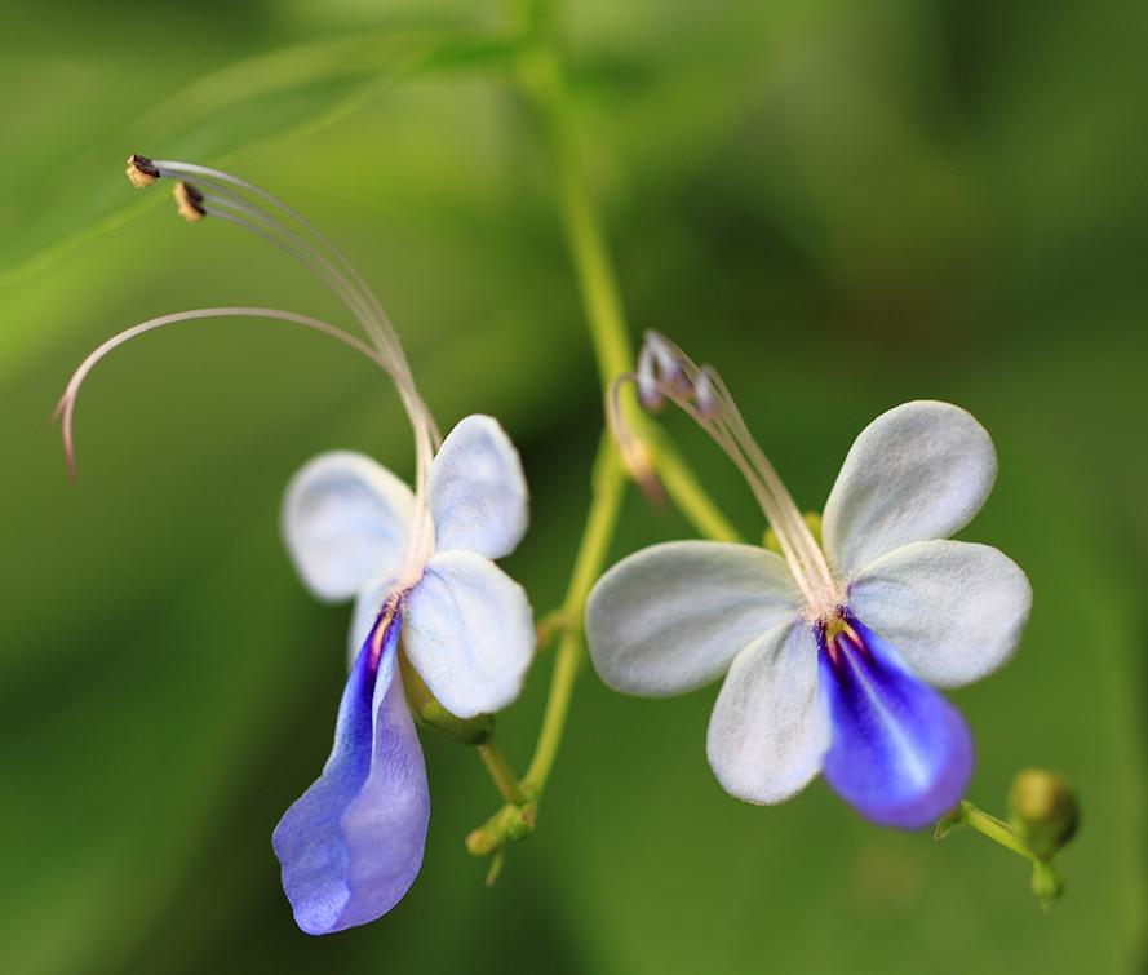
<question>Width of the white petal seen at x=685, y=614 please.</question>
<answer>~0.3 inches</answer>
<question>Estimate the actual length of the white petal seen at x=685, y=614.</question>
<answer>~0.5 inches</answer>
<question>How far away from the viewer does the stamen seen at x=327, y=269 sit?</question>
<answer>~6.5 inches</answer>
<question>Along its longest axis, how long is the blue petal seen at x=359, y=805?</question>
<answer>~0.8 inches</answer>
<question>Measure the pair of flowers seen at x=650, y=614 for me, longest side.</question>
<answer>~2.3 inches</answer>
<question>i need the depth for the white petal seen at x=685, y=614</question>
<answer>~5.6 inches</answer>
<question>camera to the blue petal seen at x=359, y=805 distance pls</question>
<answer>~5.6 inches</answer>
